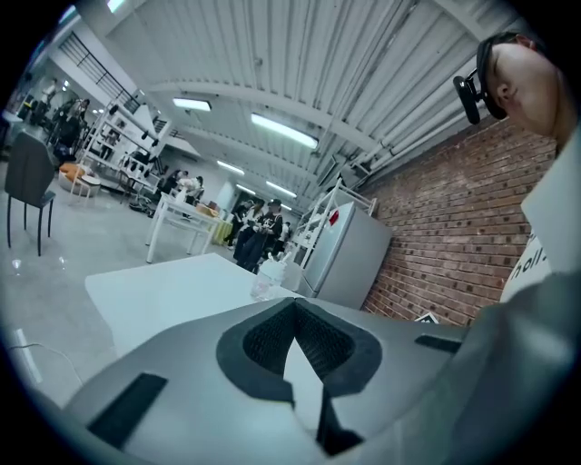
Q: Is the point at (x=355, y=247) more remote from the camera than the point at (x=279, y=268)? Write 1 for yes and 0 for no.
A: 1
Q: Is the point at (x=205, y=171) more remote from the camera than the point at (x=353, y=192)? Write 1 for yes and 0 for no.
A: 1
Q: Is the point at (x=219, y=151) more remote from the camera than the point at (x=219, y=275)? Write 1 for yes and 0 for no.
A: 1
